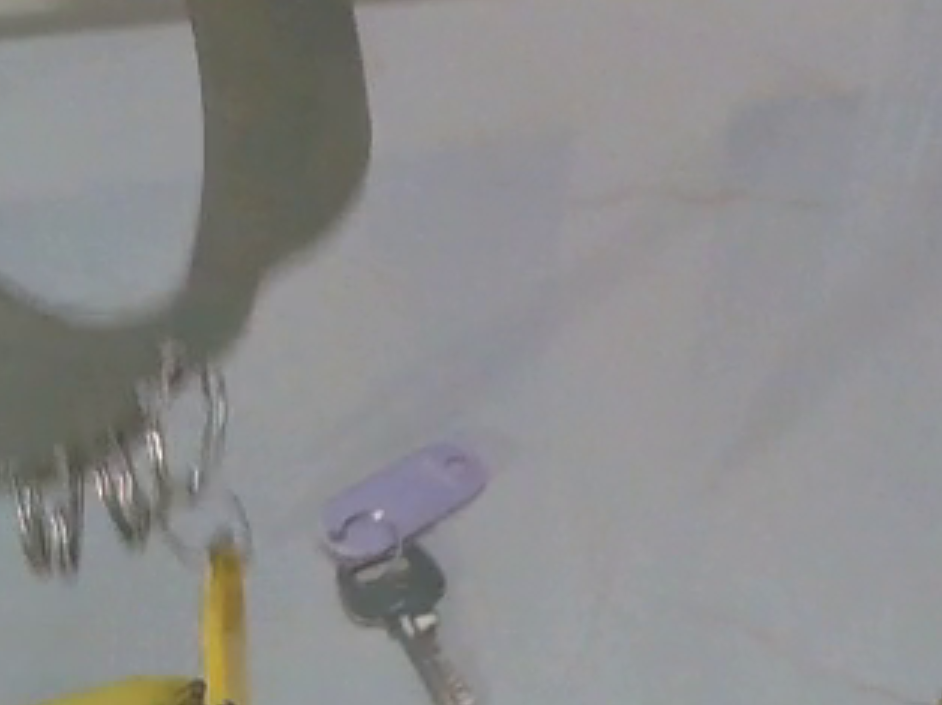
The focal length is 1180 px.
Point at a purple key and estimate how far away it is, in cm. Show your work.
Location: (433, 481)
Edges: (328, 544), (476, 459)
Apparent span = sqrt((476 - 328)^2 + (544 - 459)^2) = 171 px
True span: about 4.6 cm
Depth = focal length * true span / apparent span = 1180 * 4.6 / 171 = 31.7 cm
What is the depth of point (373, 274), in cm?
38.0
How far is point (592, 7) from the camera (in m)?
0.55
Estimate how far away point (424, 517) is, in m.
0.30
